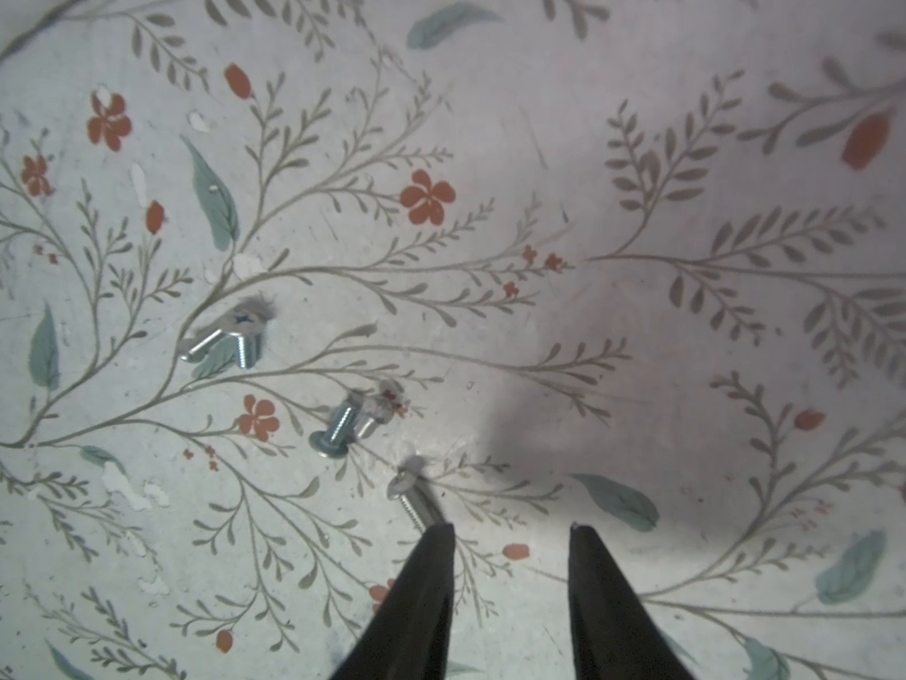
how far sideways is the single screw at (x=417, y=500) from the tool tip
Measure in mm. left: 28 millimeters
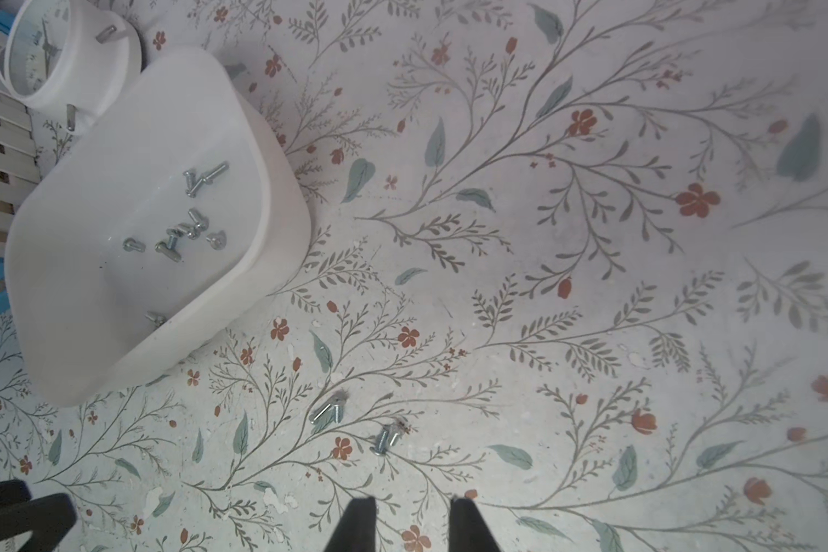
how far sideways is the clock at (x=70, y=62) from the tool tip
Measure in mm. left: 286 millimeters
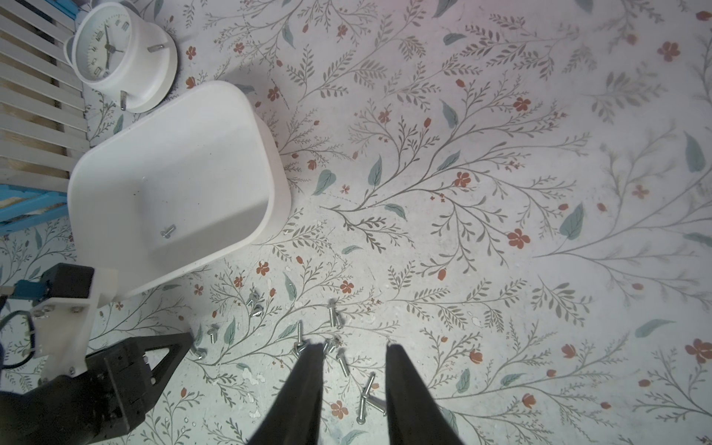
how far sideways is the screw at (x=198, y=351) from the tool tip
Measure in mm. left: 196 millimeters
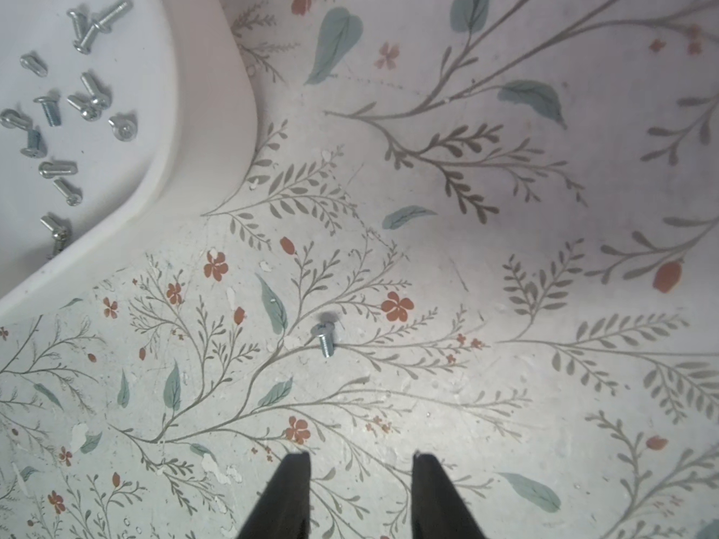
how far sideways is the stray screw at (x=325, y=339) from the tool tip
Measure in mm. left: 18 millimeters
